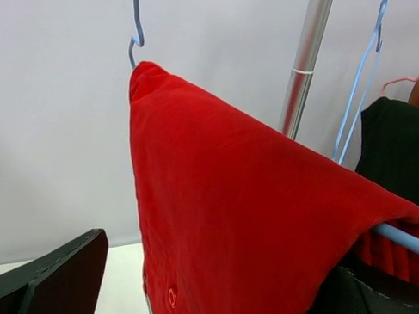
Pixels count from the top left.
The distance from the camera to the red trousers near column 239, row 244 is 12cm.
